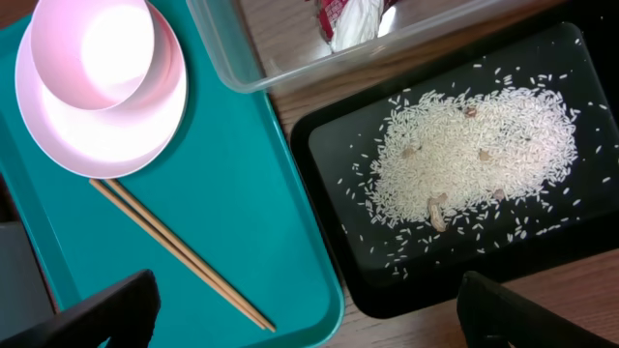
Between the plate at pixel x=103, y=143 and the teal tray at pixel x=220, y=188, the end effector is closest to the teal tray.
Looking down the gripper's axis, the fingertips are behind the black tray at pixel x=385, y=298 by 14.7 cm.
The left/right displacement of the black tray at pixel x=385, y=298 relative to the tool tip is 7.3 cm to the right.
Looking through the wrist camera, the vertical separation between the gripper's forward line and the black tray at pixel x=385, y=298 is 15.8 cm down.
